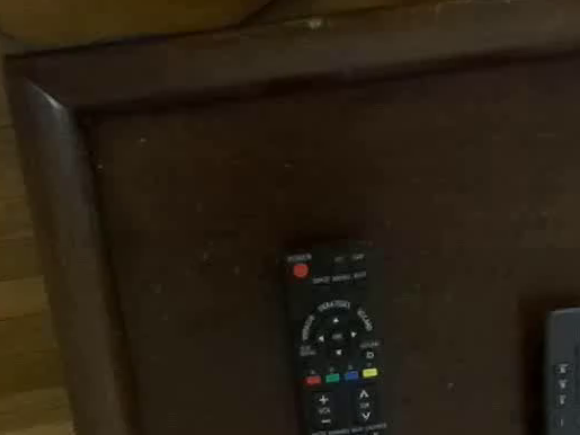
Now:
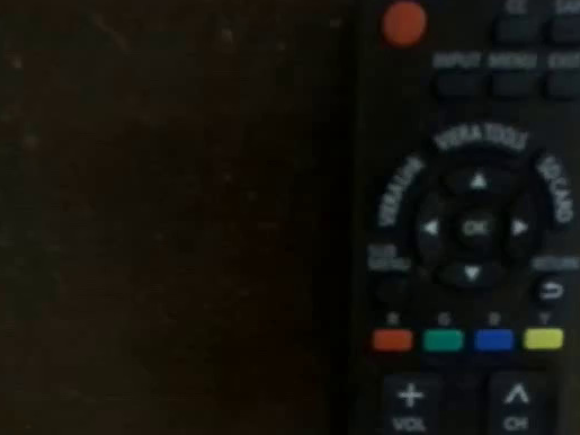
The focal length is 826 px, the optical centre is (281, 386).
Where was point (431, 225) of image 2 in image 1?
[321, 337]
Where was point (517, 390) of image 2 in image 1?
[363, 393]
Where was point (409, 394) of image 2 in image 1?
[323, 399]
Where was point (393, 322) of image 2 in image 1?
[313, 373]
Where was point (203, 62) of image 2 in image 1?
[228, 281]
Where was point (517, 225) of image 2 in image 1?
[352, 333]
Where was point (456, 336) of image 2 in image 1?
[337, 376]
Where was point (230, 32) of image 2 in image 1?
[237, 268]
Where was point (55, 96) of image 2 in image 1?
[173, 301]
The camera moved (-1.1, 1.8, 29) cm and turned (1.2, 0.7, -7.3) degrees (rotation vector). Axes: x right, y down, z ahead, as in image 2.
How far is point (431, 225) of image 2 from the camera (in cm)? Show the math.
Same point in image 1: (321, 337)
Lens distortion: small
With the camera's turn undone = (321, 337) rotated by (-1.2, -0.7, 7.3) degrees = (316, 359)
Disparity in y = 359 - 225 = 134 px
Pixels from centre = 359 - 386 = -27 px
Depth = (focal length * move down - pixels from centre * move ahead) / disparity = (826 * 1.8 - (-27) * 29) / 134 = (1486.8 - (-783)) / 134 = 2269.8 / 134 = 16.9 cm
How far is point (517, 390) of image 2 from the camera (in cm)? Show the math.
Same point in image 1: (363, 393)
Lens distortion: small
With the camera's turn undone = (363, 393) rotated by (-1.2, -0.7, 7.3) degrees = (350, 420)
Disparity in x = 350 - 517 = -167 px
Pixels from centre = 350 - 281 = 69 px
Depth = (focal length * move right - pixels from centre * move ahead) / disparity = (826 * (-1.1) - 69 * 29) / (-167) = (-908.6 - 2001) / (-167) = -2909.6 / (-167) = 17.4 cm
